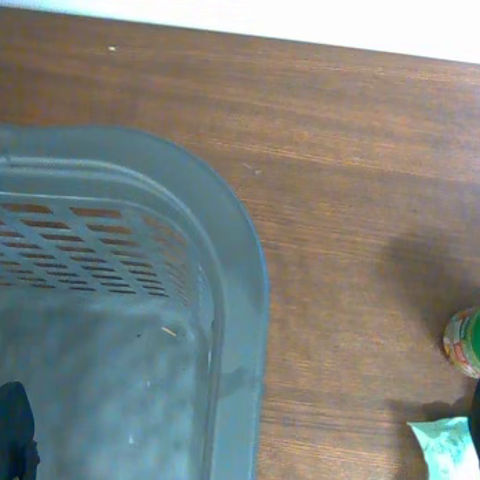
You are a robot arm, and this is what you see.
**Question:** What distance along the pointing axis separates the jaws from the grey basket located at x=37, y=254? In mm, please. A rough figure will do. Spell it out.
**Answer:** Two hundred millimetres.

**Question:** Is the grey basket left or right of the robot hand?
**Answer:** Left.

